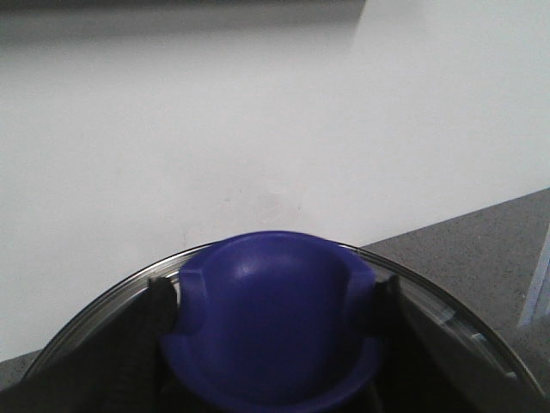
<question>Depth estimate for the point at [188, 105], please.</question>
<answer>36 cm.</answer>
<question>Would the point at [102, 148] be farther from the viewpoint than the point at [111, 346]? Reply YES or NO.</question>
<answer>YES.</answer>
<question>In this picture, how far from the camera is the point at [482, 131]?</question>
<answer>53 cm.</answer>
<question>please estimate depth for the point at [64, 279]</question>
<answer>37 cm.</answer>
